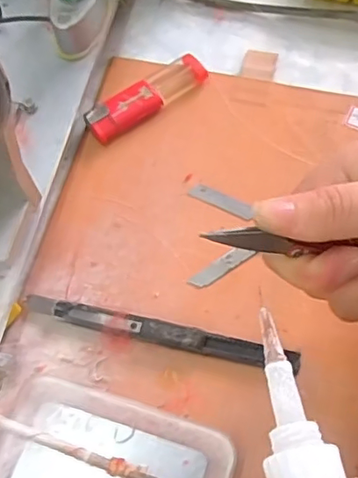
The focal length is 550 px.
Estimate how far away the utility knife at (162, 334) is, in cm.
28.1
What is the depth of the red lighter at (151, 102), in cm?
34.0
